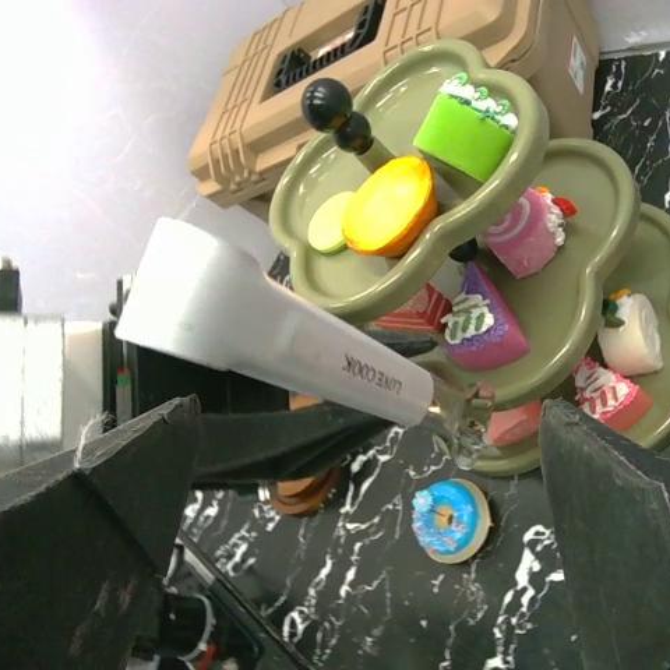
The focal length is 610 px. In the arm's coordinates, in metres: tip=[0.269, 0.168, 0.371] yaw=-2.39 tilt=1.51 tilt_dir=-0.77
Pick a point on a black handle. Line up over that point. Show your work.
Black handle: pixel (328, 112)
Spot straight below the gripper: (365, 412)
Error right in the picture ≈ -0.062 m
Error up in the picture ≈ 0.222 m
Picture right, in the arm's axes = (cos(yaw), sin(yaw)) = (cos(-2.39), sin(-2.39)) = (-0.731, -0.683)
Picture up, in the arm's axes = (-sin(yaw), cos(yaw)) = (0.683, -0.731)
Move = error right * picture right + error up * picture up = -0.062 * (-0.731, -0.683) + 0.222 * (0.683, -0.731) = (0.197, -0.120) m
Goal = tip + move = (0.269, 0.168) + (0.197, -0.120) = (0.466, 0.048) m
Distance to move = sqrt(0.197^2 + (-0.120)^2) = 0.231 m
Lined up before the move (within 0.02 m)? 0.231 >= 0.02, so no
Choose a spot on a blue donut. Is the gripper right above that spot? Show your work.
Blue donut: pixel (447, 508)
Spot straight below the gripper: (365, 412)
Error right in the picture ≈ -0.183 m (measured parallel to the ground, though from here the point appears right of the landing spot)
Error up in the picture ≈ 0.108 m (measured parallel to the ground, though from here the point appears below the landing spot)
Picture right, in the arm's axes = (cos(yaw), sin(yaw)) = (cos(-2.39), sin(-2.39)) = (-0.731, -0.683)
Picture up, in the arm's axes = (-sin(yaw), cos(yaw)) = (0.683, -0.731)
Move = error right * picture right + error up * picture up = -0.183 * (-0.731, -0.683) + 0.108 * (0.683, -0.731) = (0.208, 0.046) m
Goal = tip + move = (0.269, 0.168) + (0.208, 0.046) = (0.477, 0.214) m
Distance to move = sqrt(0.208^2 + 0.046^2) = 0.213 m
Lined up (within 0.02 m)? 0.213 >= 0.02, so no
